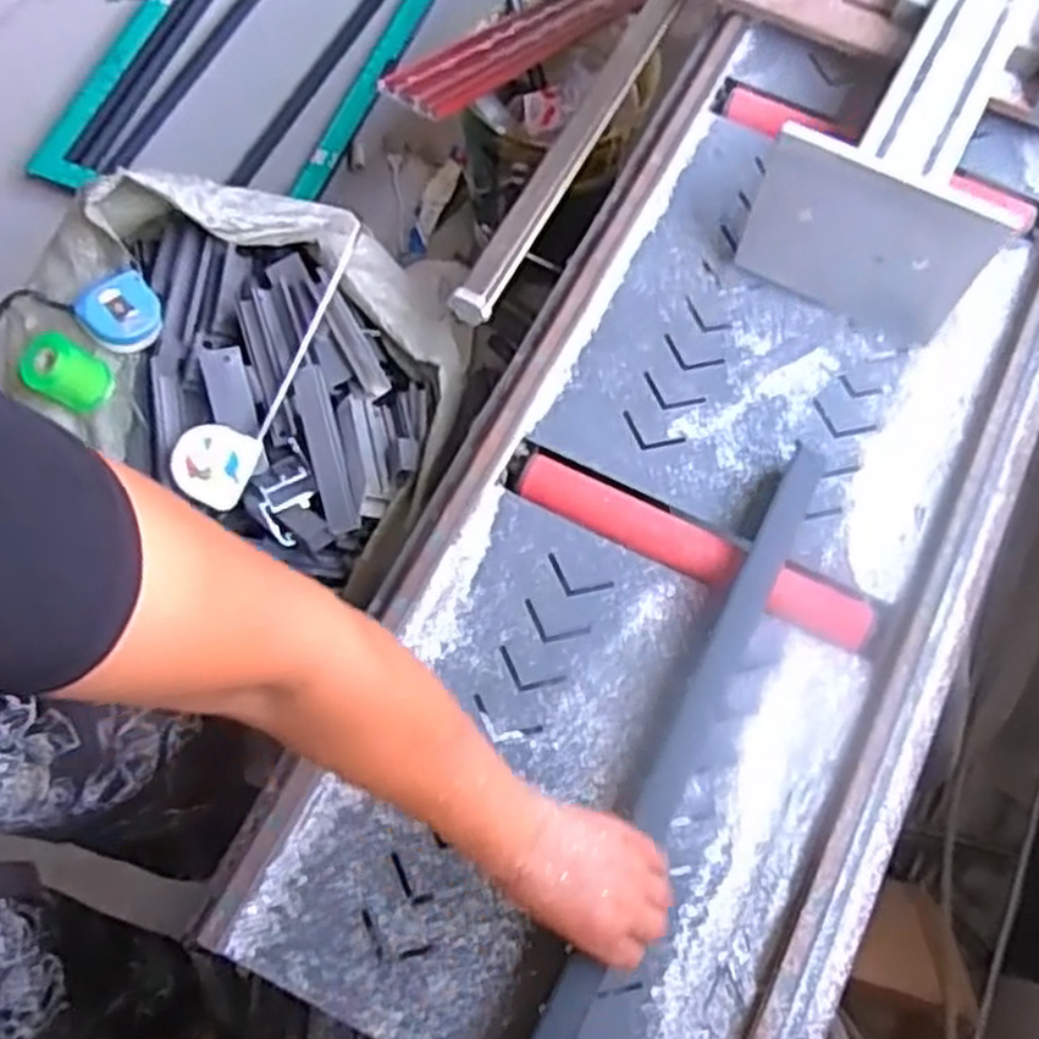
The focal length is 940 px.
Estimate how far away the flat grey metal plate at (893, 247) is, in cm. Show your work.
Endpoints: (771, 141), (1012, 246)
Real size ≈ 21.2 cm
Size in the image = √((1012 − 771)² + (246 − 141)²) = 263 px
Distance = focal length × real size ÷ size in the image = 940 × 21.2 ÷ 263 = 75.8 cm
